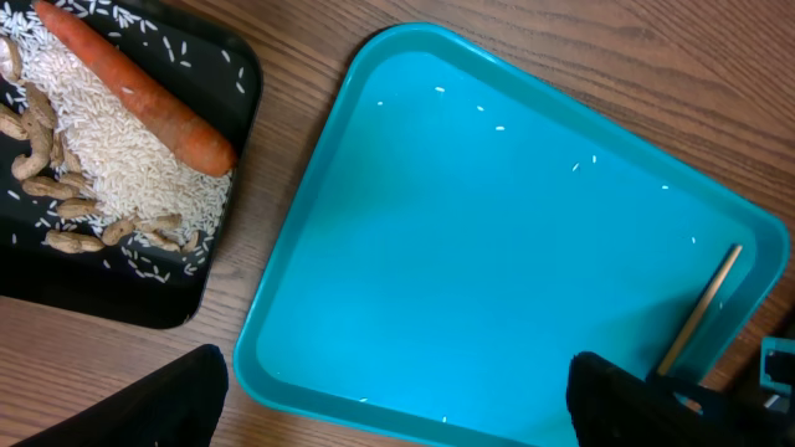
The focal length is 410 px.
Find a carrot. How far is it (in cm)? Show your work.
Pixel: (196, 143)
Edges: (120, 100), (144, 72)
Span in the image = √((144 - 120)² + (100 - 72)²) = 37 px
Real span ≈ 2.1 cm
Depth = focal length · real span / span in the image = 410 · 2.1 / 37 = 23.3 cm
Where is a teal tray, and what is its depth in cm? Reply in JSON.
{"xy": [506, 241], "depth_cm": 31.8}
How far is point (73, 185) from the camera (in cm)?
24.5
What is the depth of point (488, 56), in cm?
25.8
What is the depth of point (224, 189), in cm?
26.1
